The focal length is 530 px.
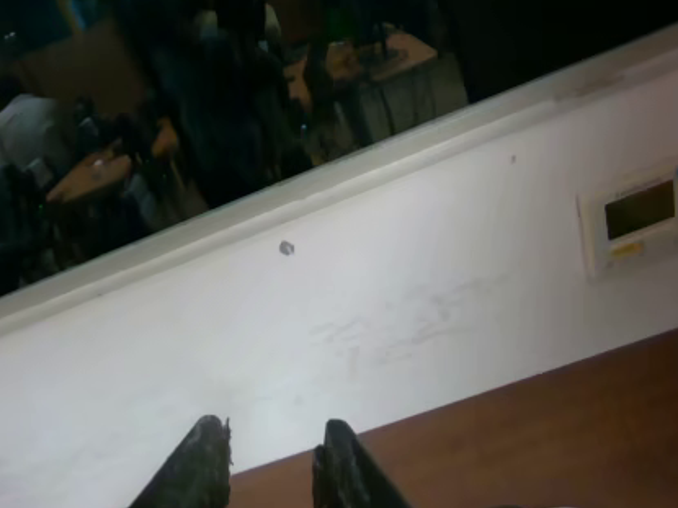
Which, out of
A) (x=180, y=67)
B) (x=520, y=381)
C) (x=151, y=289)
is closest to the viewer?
(x=151, y=289)

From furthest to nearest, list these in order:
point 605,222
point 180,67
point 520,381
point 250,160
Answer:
point 250,160
point 180,67
point 520,381
point 605,222

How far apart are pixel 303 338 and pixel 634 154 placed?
1.462 feet

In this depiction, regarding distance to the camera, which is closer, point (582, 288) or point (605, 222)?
point (605, 222)

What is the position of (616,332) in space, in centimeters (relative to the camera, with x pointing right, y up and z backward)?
(37.5, -10.7, -77.1)

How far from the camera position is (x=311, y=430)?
779mm

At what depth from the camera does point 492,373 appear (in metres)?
0.78

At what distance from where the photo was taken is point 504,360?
767mm

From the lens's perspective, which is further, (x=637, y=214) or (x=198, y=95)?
(x=198, y=95)

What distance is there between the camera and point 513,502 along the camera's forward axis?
2.115ft

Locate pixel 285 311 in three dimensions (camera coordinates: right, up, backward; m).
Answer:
(-0.070, -0.072, -0.671)

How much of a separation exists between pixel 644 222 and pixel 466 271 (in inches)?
8.41

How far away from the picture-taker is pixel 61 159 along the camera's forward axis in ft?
8.43

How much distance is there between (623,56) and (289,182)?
0.39m

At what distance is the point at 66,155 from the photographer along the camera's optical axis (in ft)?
8.43

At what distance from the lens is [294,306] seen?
2.197ft

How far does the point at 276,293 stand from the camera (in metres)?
0.66

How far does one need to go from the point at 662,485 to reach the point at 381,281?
37.1 centimetres

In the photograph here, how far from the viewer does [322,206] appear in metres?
0.61

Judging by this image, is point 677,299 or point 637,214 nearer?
point 637,214

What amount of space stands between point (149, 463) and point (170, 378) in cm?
17.0

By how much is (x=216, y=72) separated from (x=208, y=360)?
1337mm

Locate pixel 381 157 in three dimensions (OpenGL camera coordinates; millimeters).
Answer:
(46, 109, -609)
